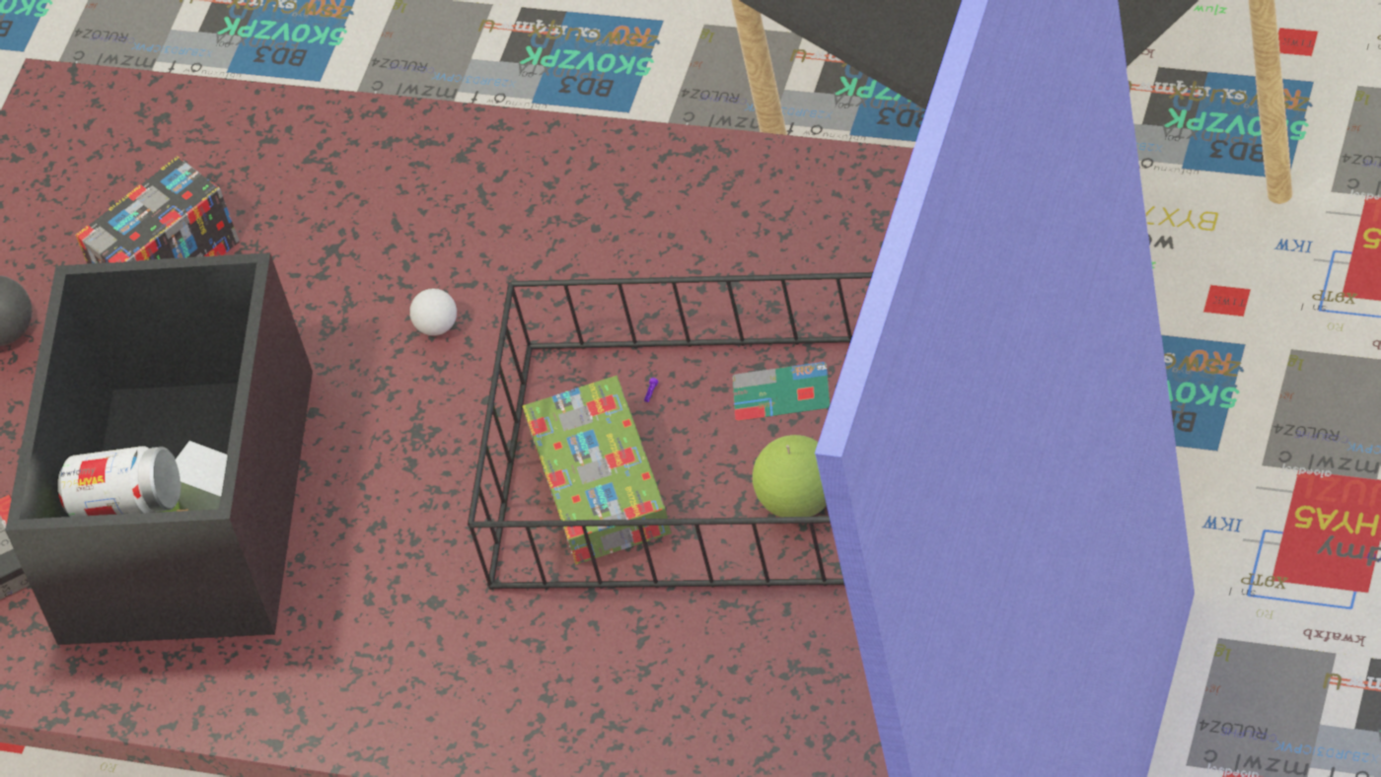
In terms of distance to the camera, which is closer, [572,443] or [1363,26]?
[572,443]

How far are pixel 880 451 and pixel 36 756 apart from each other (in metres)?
1.673

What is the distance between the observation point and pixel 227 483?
12.944ft

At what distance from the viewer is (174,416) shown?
4226mm

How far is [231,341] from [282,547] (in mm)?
218

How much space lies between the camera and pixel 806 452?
3997mm

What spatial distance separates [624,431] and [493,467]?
4.85 inches

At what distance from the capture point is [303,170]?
4401 millimetres

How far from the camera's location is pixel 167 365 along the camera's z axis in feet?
13.863

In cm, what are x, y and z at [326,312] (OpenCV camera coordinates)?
(-34.1, -7.1, 428.1)

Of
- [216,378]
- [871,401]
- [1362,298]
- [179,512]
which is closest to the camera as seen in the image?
[871,401]

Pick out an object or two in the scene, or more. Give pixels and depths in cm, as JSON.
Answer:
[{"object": "jar", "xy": [119, 482], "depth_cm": 400.8}, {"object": "ball", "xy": [433, 312], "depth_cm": 420.9}]

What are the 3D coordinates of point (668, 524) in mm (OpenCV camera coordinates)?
(-19, 117, 3936)

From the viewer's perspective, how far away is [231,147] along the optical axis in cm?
443.6

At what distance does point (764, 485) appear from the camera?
399.8 centimetres

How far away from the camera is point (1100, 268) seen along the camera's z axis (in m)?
4.131

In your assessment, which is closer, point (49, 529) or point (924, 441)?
point (924, 441)

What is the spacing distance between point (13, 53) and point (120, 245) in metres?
1.333
